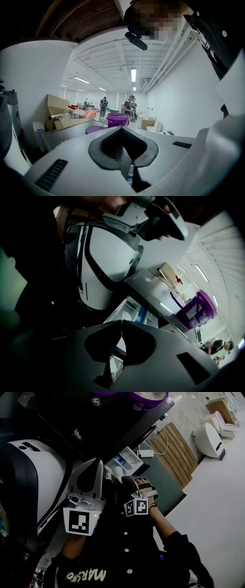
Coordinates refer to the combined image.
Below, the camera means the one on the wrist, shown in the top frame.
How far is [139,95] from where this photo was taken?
475.9 centimetres

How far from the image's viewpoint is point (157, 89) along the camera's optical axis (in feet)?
9.327

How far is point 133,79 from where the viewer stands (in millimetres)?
2726

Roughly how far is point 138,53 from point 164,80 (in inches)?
63.57

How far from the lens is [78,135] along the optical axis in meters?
0.302

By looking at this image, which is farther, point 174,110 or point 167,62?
point 174,110

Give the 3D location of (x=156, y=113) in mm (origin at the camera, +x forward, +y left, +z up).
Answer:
(2816, -1966, -840)

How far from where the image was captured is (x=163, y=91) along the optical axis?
89.57 inches

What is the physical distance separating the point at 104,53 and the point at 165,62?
1.881 m

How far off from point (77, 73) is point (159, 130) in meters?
4.975

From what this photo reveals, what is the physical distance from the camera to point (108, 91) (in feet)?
16.415

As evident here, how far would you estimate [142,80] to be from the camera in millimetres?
3459

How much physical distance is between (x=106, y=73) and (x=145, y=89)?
2888mm

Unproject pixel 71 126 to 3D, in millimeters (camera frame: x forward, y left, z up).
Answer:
(404, 454, -257)

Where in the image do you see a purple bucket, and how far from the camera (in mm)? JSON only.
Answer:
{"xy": [117, 119], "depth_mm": 340}

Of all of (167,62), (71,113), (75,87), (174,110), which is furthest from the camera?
(75,87)

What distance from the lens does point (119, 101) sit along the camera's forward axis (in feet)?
16.158

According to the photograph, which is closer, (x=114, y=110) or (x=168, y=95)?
(x=168, y=95)
